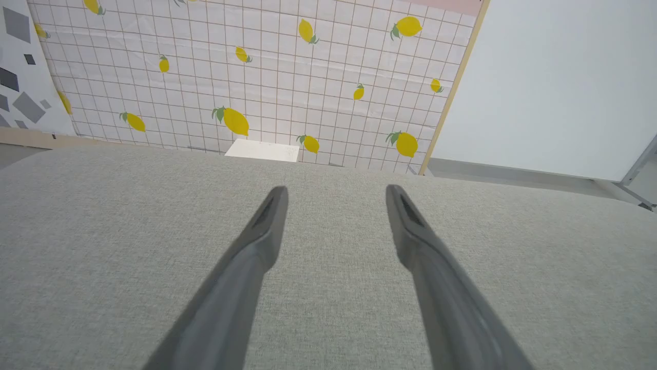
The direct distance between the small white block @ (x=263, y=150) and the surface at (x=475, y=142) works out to 0.899 m.
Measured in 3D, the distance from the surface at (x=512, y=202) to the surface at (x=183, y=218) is 0.423 m.
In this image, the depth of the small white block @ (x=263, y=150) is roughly 0.836 m.
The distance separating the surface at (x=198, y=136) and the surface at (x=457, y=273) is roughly 0.952 m.
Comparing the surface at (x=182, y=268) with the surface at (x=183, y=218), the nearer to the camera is the surface at (x=182, y=268).
